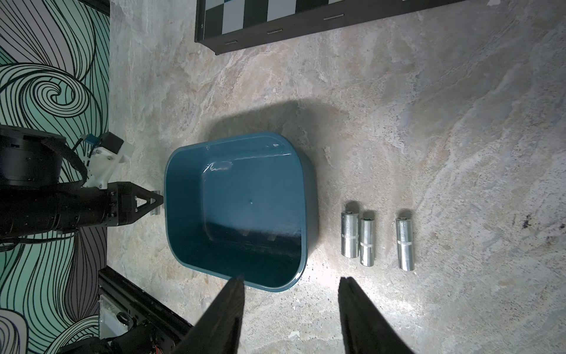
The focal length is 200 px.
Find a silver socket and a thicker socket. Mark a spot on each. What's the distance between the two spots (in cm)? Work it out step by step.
Silver socket: at (350, 223), depth ≈ 21.9 cm
Thicker socket: at (404, 224), depth ≈ 20.1 cm
Offset across the image ≈ 4.8 cm
Depth offset = 21.9 − 20.1 = 1.8 cm
Straight-line distance = √(offset across the image² + depth offset²) = √(4.8² + 1.8²) = 5.1 cm
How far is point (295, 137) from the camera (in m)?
0.263
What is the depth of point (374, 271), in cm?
22.5
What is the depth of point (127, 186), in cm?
32.6
